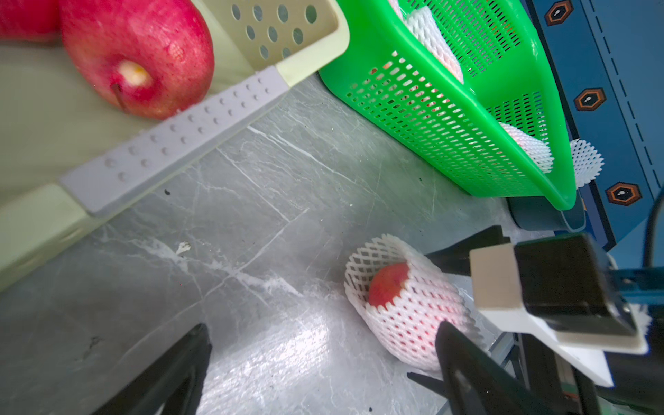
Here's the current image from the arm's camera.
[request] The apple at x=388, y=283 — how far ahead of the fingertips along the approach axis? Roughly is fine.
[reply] Roughly 55 mm
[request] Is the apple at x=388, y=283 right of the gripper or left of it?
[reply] Right
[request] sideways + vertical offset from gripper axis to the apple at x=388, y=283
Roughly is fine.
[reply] Right: 43 mm / down: 28 mm
